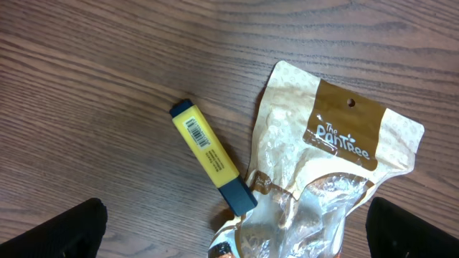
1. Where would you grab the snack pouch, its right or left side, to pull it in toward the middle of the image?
left
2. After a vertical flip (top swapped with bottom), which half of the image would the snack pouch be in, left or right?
right
